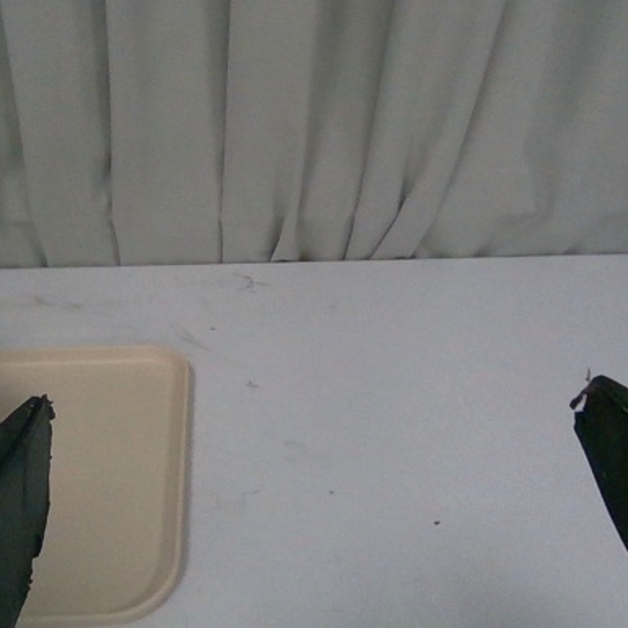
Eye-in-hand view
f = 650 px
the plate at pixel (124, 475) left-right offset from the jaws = 0.080 meters left.
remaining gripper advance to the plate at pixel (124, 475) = 0.209 meters.
